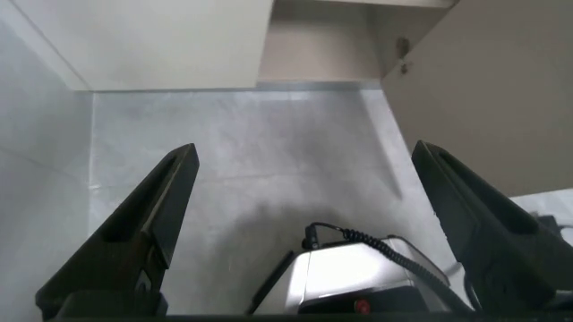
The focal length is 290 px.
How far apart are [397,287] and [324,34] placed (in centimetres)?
67.3

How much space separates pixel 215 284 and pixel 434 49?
761 millimetres

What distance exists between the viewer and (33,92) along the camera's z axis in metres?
0.51

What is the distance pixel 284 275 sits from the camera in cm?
53.6

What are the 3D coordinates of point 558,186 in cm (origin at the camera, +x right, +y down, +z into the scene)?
(46.1, 3.9, 48.2)

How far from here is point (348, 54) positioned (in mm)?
829

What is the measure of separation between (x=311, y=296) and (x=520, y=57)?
54.9 centimetres

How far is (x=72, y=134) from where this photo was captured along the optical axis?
651 millimetres

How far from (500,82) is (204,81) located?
0.62 m

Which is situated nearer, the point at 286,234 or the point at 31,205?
the point at 31,205

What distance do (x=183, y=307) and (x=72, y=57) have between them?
597 millimetres

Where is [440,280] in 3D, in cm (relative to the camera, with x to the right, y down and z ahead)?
(31.4, 23.5, 57.7)

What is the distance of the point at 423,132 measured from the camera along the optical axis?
73.0 centimetres

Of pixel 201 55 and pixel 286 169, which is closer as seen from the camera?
pixel 201 55

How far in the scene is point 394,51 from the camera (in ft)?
2.52

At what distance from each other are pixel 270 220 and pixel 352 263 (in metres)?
0.29

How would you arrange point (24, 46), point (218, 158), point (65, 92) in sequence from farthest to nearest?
point (218, 158), point (65, 92), point (24, 46)

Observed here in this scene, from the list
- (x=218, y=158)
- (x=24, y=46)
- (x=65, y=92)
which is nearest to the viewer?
(x=24, y=46)

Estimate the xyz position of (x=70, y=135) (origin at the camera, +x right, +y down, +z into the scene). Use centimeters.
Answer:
(-47.7, -6.2, 64.2)

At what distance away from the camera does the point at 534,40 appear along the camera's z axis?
18.08 inches

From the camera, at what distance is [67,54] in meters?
0.53

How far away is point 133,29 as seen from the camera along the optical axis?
50.0 centimetres

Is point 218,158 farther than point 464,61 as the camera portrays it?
Yes
